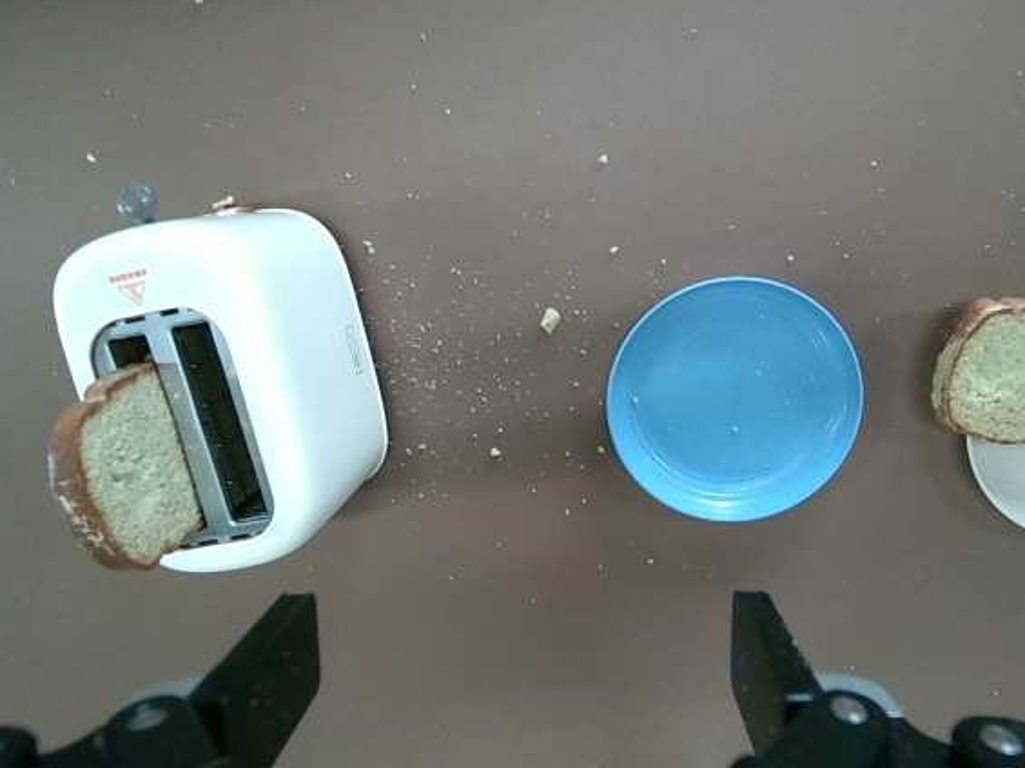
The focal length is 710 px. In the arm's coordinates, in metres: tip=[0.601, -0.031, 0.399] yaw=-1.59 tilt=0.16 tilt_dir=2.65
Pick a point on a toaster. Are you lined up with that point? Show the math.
Toaster: pixel (236, 296)
Going straight down, the gripper lands at: (595, 302)
Error right in the picture ≈ -0.204 m
Error up in the picture ≈ 0.033 m
Picture right, in the arm's axes = (cos(yaw), sin(yaw)) = (cos(-1.59), sin(-1.59)) = (-0.019, -1.000)
Picture up, in the arm's axes = (-sin(yaw), cos(yaw)) = (1.000, -0.019)
Move = error right × picture right + error up × picture up = -0.204 × (-0.019, -1.000) + 0.033 × (1.000, -0.019) = (0.037, 0.203) m
New position = tip + move = (0.601, -0.031) + (0.037, 0.203) = (0.638, 0.172) m
Length of the move = √(0.037² + 0.203²) = 0.206 m
Lined up (within 0.02 m)? 0.206 ≥ 0.02, so no
